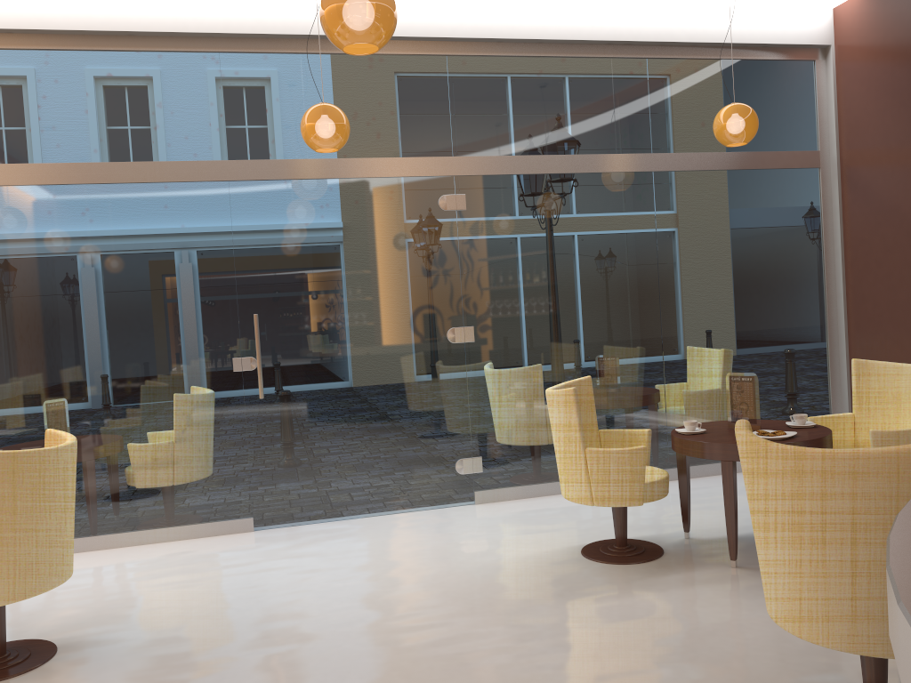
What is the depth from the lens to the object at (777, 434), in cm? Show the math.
Edge pixels: (753, 433), (795, 435)
Actual size across the line of sight ~ 23.2 cm
Apparent size = sqrt((795 - 753)**2 + (435 - 433)**2) = 42 px
Focal length ~ 790 px
Distance from the camera = focal length * actual size / apparent size = 790 * 23.2 / 42 = 436.4 cm
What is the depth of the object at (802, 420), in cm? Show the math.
Edge pixels: (785, 422), (815, 422)
Actual size across the line of sight ~ 17.4 cm
Apparent size = 815 - 785 = 30 px
Distance from the camera = focal length * actual size / apparent size = 790 * 17.4 / 30 = 458.2 cm
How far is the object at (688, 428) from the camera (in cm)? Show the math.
Edge pixels: (674, 430), (705, 429)
Actual size across the line of sight ~ 17.8 cm
Apparent size = sqrt((705 - 674)**2 + (430 - 429)**2) = 31 px
Distance from the camera = focal length * actual size / apparent size = 790 * 17.8 / 31 = 453.6 cm
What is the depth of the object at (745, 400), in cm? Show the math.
Edge pixels: (742, 372), (745, 418)
Actual size across the line of sight ~ 26.8 cm
Apparent size = sqrt((745 - 742)**2 + (418 - 372)**2) = 46 px
Distance from the camera = focal length * actual size / apparent size = 790 * 26.8 / 46 = 460.3 cm
